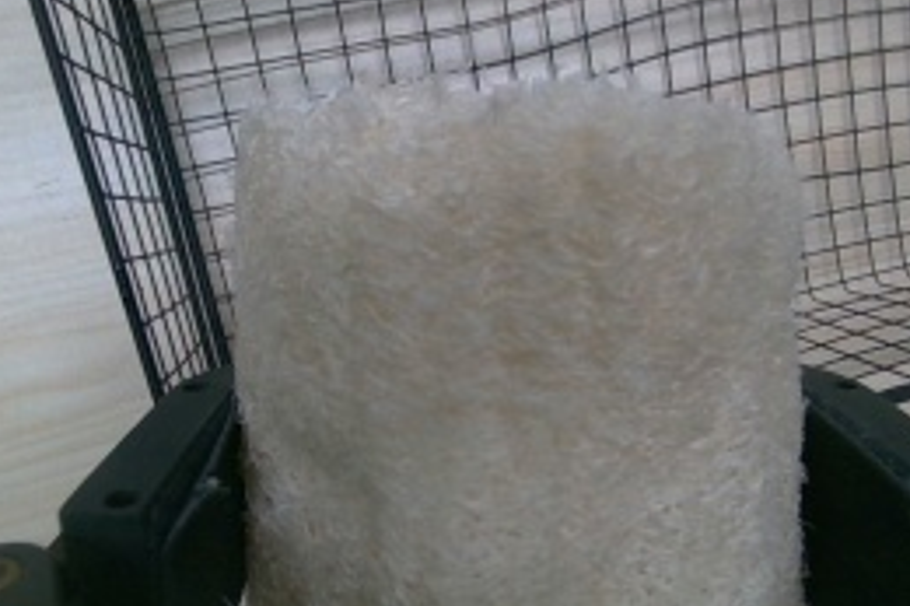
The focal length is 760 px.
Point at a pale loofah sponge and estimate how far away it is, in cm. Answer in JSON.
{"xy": [516, 359], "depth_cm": 6.7}
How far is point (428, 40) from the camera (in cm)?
23.6
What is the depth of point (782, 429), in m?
0.075
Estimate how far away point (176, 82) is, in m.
0.223
